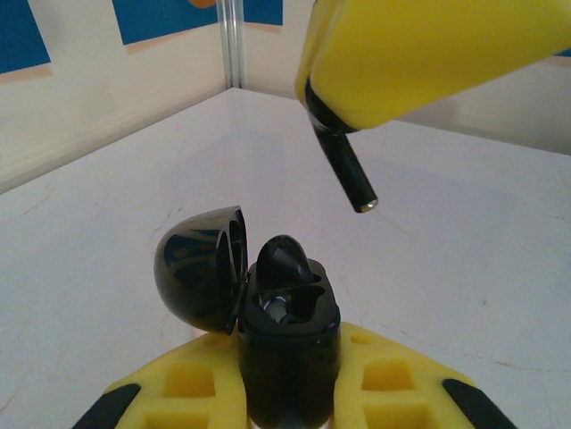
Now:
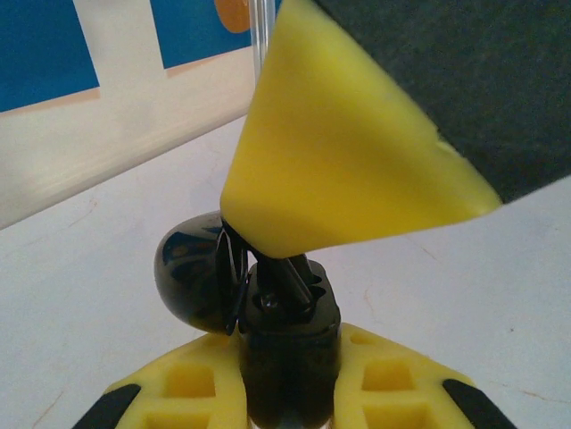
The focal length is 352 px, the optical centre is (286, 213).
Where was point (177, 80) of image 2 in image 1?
[139, 58]
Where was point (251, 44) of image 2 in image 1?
[217, 21]
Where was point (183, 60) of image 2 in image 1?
[144, 36]
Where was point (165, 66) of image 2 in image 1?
[124, 42]
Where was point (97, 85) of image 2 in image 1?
[48, 61]
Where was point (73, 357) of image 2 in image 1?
[29, 353]
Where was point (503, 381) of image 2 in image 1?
[477, 353]
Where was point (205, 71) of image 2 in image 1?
[169, 49]
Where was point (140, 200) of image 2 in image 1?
[102, 185]
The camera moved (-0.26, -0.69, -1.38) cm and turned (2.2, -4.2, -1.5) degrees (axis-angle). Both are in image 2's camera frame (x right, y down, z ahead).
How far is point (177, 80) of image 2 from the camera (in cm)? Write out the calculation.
Same point in image 1: (139, 58)
Lens distortion: small
With the camera's turn undone = (139, 58) rotated by (-2.2, 4.2, 1.5) degrees = (174, 74)
Shift in y = 74 - 80 = -6 px, too small to triangulate
Estimated depth ≈ 64.8 cm
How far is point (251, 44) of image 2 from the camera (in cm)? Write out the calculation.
Same point in image 1: (217, 21)
Lens distortion: small
With the camera's turn undone = (217, 21) rotated by (-2.2, 4.2, 1.5) degrees = (249, 39)
Shift in y = 39 - 44 = -5 px, too small to triangulate
Estimated depth ≈ 78.2 cm
